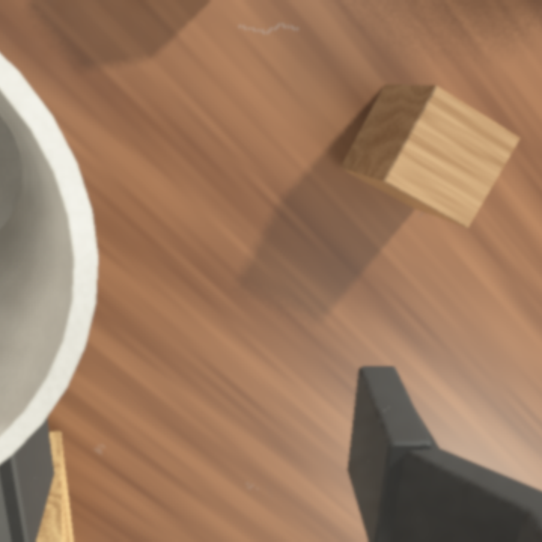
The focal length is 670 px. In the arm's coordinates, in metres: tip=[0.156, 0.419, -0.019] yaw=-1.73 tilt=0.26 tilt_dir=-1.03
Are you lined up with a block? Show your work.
Block: pixel (429, 151)
Going straight down, the gripper lands at: (153, 311)
Offset right in the picture: about 0.068 m
Offset up in the picture: about 0.048 m
Picture right, in the arm's axes = (cos(yaw), sin(yaw)) = (cos(-1.73), sin(-1.73)) = (-0.159, -0.987)
Picture up, in the arm's axes = (-sin(yaw), cos(yaw)) = (0.987, -0.159)
Move = offset right * picture right + offset up * picture up = 0.068 * (-0.159, -0.987) + 0.048 * (0.987, -0.159) = (0.037, -0.075) m
New position = tip + move = (0.156, 0.419) + (0.037, -0.075) = (0.193, 0.344) m
Length of the move = sqrt(0.037^2 + (-0.075)^2) = 0.084 m
Lined up (within 0.02 m)? 0.084 >= 0.02, so no
